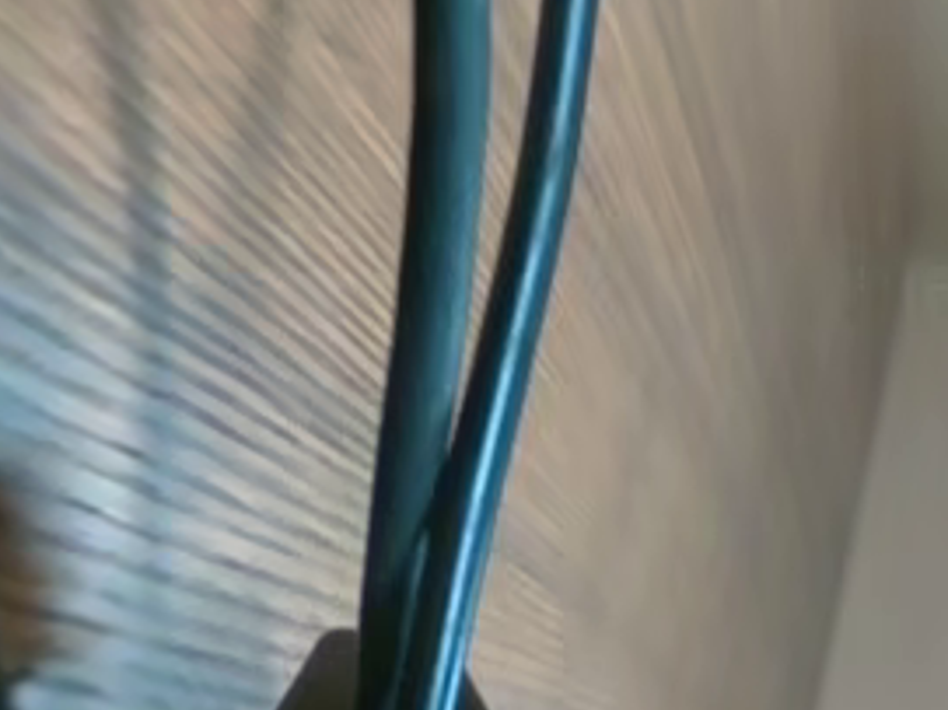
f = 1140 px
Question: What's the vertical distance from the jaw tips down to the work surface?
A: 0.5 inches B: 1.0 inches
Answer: B

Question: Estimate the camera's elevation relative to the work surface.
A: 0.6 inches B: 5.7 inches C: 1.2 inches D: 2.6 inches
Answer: D

